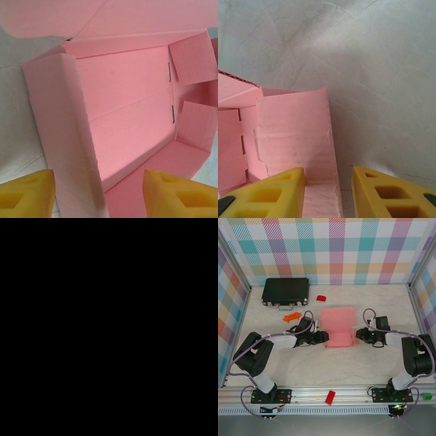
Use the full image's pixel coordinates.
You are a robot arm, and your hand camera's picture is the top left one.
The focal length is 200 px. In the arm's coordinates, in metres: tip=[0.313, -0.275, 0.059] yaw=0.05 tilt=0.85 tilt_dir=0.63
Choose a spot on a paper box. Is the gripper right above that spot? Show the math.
Paper box: at (130, 109)
Going straight down, the gripper lands at: (98, 180)
Error right in the image ≈ 0.071 m
Error up in the image ≈ 0.029 m
Image right, in the arm's axes = (cos(yaw), sin(yaw)) = (cos(0.05), sin(0.05)) = (0.999, 0.050)
Image up, in the arm's axes = (-sin(yaw), cos(yaw)) = (-0.050, 0.999)
Move = error right * image right + error up * image up = 0.071 * (0.999, 0.050) + 0.029 * (-0.050, 0.999) = (0.069, 0.033) m
Goal = tip + move = (0.313, -0.275) + (0.069, 0.033) = (0.382, -0.242) m
Distance to move = sqrt(0.069^2 + 0.033^2) = 0.076 m
Lined up (within 0.02 m)? 0.076 >= 0.02, so no
